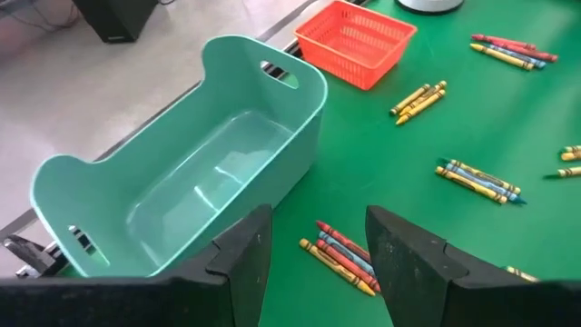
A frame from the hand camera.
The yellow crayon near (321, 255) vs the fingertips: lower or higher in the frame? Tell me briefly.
The yellow crayon near (321, 255) is lower in the frame.
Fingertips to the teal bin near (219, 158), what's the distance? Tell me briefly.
About 0.317 metres from the teal bin near (219, 158).
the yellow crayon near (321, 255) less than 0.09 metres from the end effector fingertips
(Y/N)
N
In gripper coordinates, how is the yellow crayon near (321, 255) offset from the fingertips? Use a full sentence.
The gripper should go 0.020 metres right, 0.144 metres down and 0.169 metres forward.
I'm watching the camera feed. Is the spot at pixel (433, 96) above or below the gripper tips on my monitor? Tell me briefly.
The spot at pixel (433, 96) appears above the gripper tips in the frame.
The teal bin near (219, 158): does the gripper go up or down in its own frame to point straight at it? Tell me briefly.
You'd move down.
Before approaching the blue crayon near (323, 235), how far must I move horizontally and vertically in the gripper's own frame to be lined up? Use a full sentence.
It's 0.023 metres right and 0.130 metres down in the gripper's frame.
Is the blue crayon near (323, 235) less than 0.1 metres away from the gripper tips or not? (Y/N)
N
